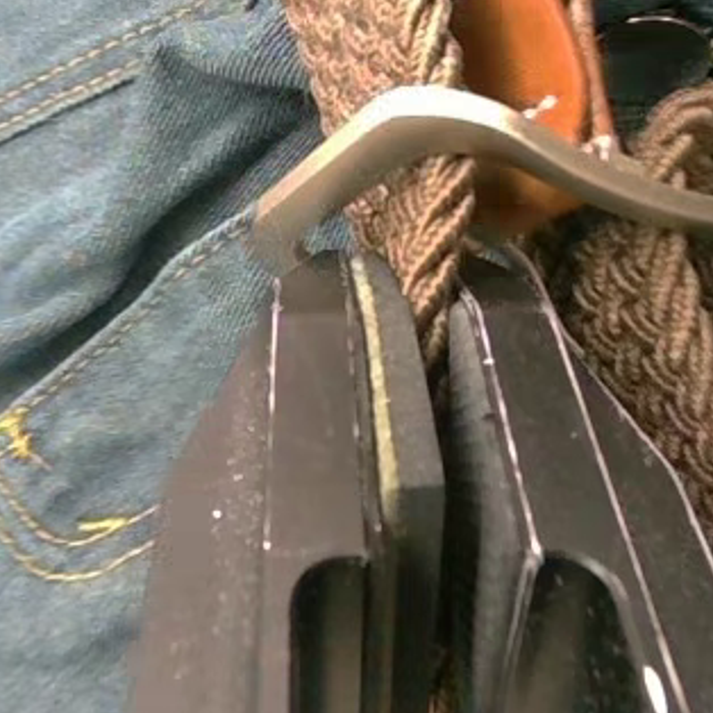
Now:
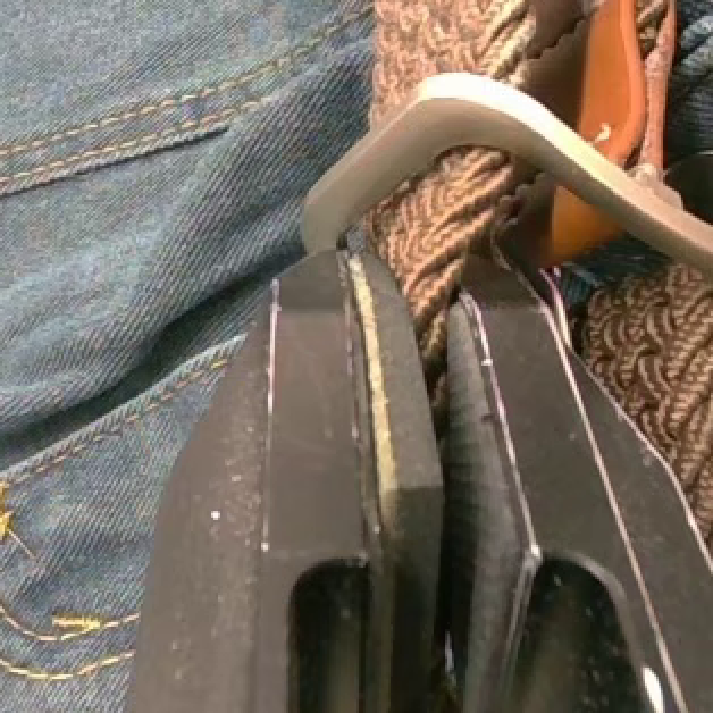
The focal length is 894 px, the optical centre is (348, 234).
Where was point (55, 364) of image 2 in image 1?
[48, 289]
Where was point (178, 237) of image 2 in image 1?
[141, 147]
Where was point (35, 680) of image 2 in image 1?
[70, 581]
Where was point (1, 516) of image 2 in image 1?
[20, 440]
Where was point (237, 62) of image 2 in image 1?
out of view
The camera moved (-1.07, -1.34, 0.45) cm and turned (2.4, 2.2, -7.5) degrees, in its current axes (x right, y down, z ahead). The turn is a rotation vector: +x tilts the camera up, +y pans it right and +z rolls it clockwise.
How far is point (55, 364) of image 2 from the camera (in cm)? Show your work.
Same point in image 1: (48, 289)
Lens distortion: small
Corrected for the turn = (48, 289) rotated by (-2.4, -2.2, 7.5) degrees = (1, 285)
Disparity in y = 285 − 364 = -79 px
Pixels from centre = 285 − 234 = 51 px
Depth = (focal length × move down − pixels from centre × move ahead) ÷ disparity = (894 × (-1.34) − 51 × 0.45) ÷ (-79) = (-1197.96 − 22.95) ÷ (-79) = -1220.91 ÷ (-79) = 15.5 cm
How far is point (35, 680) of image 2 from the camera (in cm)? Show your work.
Same point in image 1: (70, 581)
Lens distortion: small
Corrected for the turn = (70, 581) rotated by (-2.4, -2.2, 7.5) degrees = (-20, 587)
Disparity in y = 587 − 680 = -93 px
Pixels from centre = 587 − 234 = 353 px
Depth = (focal length × move down − pixels from centre × move ahead) ÷ disparity = (894 × (-1.34) − 353 × 0.45) ÷ (-93) = (-1197.96 − 158.85) ÷ (-93) = -1356.81 ÷ (-93) = 14.6 cm
